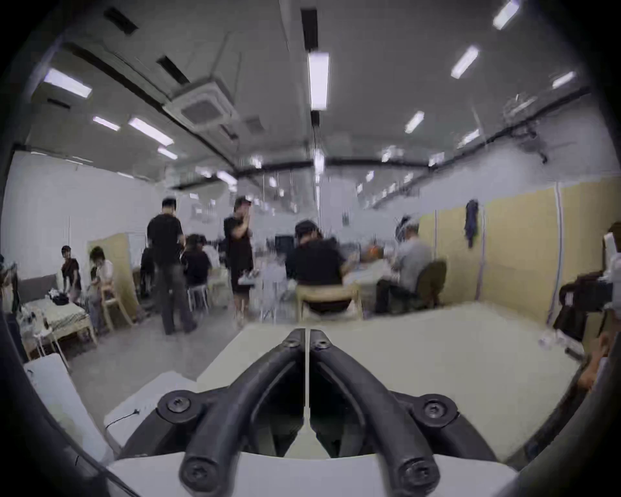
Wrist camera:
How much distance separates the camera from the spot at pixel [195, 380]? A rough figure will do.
around 105 cm

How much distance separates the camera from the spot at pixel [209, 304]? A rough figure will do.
around 274 cm

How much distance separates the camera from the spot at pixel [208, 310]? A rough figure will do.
around 274 cm

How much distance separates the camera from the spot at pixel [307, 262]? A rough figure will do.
around 156 cm

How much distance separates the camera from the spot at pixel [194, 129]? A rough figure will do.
around 249 cm

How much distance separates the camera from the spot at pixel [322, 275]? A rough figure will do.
around 150 cm

